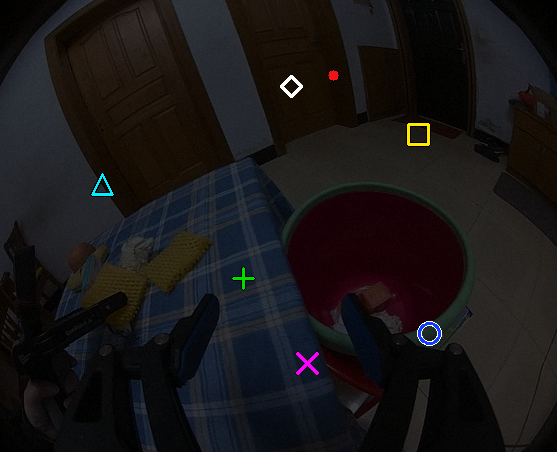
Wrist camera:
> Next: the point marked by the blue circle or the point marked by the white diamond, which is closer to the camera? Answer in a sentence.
The closer one is the point marked by the blue circle.
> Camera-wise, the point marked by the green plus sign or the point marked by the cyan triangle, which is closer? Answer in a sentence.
The point marked by the green plus sign is closer.
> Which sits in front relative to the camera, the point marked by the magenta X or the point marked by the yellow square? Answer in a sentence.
The point marked by the magenta X is the nearer one.
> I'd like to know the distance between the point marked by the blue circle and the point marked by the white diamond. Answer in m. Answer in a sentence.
They're about 2.1 m apart.
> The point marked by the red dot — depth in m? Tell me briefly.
Looks like 1.6 m.
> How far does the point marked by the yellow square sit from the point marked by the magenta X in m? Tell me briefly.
Looks like 2.2 m.
